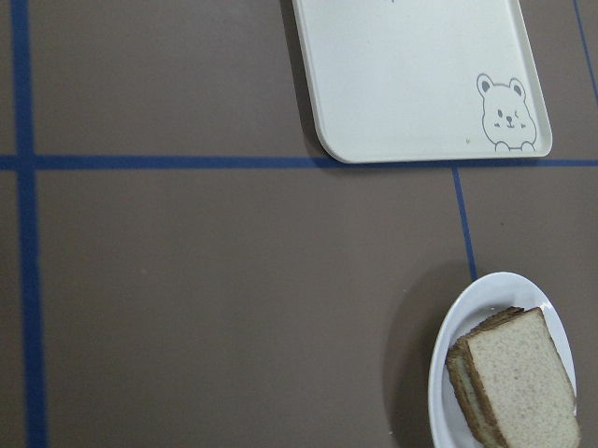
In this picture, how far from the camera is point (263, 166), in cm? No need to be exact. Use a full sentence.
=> The camera sees point (263, 166) at a depth of 35 cm.
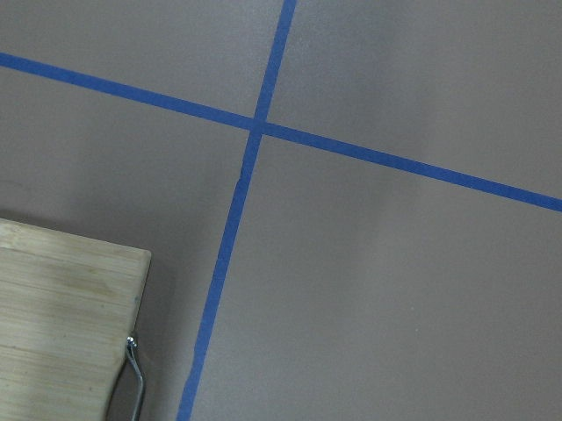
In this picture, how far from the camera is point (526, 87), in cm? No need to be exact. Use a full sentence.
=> The camera sees point (526, 87) at a depth of 35 cm.
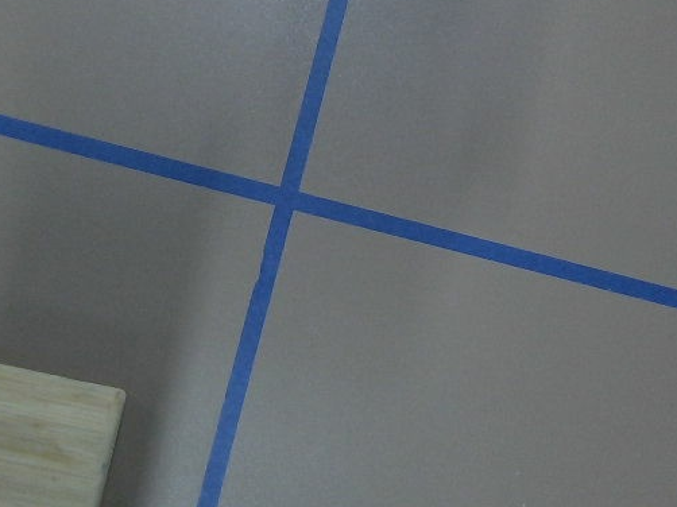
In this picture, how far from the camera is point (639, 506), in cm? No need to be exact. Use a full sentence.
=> The camera sees point (639, 506) at a depth of 36 cm.
